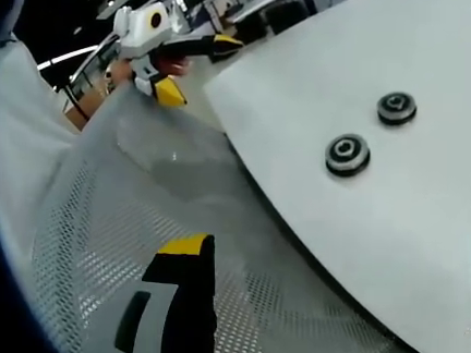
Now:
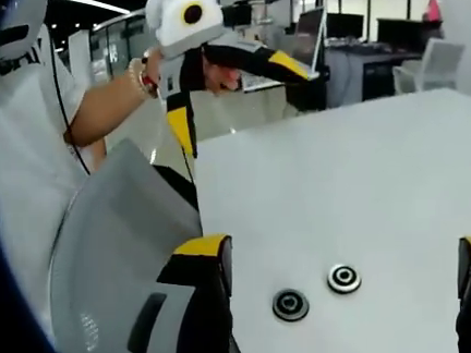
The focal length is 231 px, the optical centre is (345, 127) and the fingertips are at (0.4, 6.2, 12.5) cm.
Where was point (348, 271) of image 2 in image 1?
[399, 97]
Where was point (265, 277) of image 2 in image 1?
[311, 138]
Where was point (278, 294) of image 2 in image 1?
[330, 144]
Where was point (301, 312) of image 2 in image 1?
[360, 157]
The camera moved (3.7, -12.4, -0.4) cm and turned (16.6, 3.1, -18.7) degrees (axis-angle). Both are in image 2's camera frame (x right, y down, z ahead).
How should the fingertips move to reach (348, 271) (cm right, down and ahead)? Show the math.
Same point in image 1: (399, 97)
Lens distortion: too large to triangulate
Depth ≈ 24.6 cm
Right of the camera ≈ 0.4 cm
Down from the camera ≈ 17.9 cm
Offset = (right, down, depth) − fingertips = (0.4, 17.9, 24.6) − (0.4, 6.2, 12.5) = (0.0, 11.7, 12.1) cm
Between the fingers? no
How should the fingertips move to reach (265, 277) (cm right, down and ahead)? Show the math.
Same point in image 1: (311, 138)
Lens distortion: too large to triangulate
Depth ≈ 24.5 cm
Right of the camera ≈ -10.5 cm
Down from the camera ≈ 19.8 cm
Offset = (right, down, depth) − fingertips = (-10.5, 19.8, 24.5) − (0.4, 6.2, 12.5) = (-10.9, 13.6, 12.0) cm
Between the fingers? no
